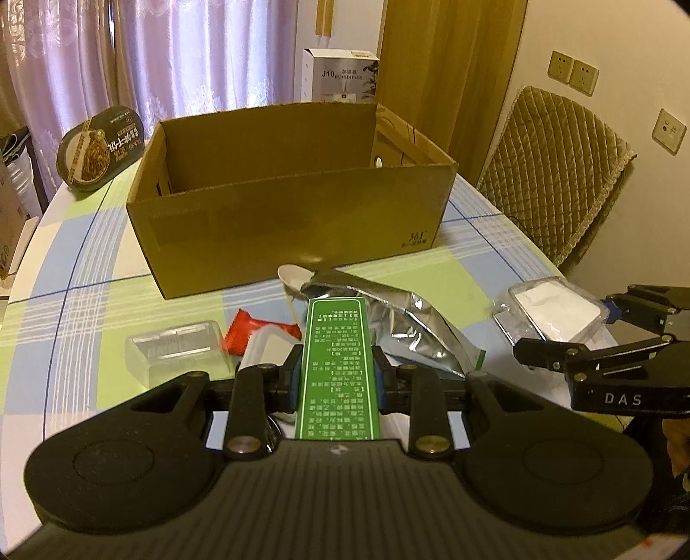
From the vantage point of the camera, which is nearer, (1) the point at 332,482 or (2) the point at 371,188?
(1) the point at 332,482

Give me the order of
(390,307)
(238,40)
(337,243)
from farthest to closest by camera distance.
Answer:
(238,40)
(337,243)
(390,307)

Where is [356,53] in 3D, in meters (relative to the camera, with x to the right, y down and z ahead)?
(0.032, -0.449, 0.543)

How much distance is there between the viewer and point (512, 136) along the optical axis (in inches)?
33.13

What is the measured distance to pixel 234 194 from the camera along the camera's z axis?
10.27 inches

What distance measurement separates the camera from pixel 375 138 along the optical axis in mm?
489

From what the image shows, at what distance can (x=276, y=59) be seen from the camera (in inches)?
49.34

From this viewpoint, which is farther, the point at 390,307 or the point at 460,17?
the point at 460,17

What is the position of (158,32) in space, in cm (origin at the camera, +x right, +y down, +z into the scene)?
(-80.5, -106.9, 94.1)

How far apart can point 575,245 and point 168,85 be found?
1.725 meters

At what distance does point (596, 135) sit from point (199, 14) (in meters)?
1.552

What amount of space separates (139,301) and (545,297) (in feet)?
1.288

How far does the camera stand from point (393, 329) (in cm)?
26.7

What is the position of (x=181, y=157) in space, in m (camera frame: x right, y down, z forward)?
(-0.231, -0.170, 0.408)

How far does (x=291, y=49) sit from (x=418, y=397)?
63.60 inches

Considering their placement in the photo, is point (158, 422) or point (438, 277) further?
point (438, 277)

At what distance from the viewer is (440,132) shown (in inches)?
35.69

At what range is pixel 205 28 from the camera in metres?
1.021

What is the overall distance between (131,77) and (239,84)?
53.2cm

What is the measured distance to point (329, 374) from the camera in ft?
0.396

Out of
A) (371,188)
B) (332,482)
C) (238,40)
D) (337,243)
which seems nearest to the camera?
(332,482)

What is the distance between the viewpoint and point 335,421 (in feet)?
0.331

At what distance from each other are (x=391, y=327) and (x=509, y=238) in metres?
0.313
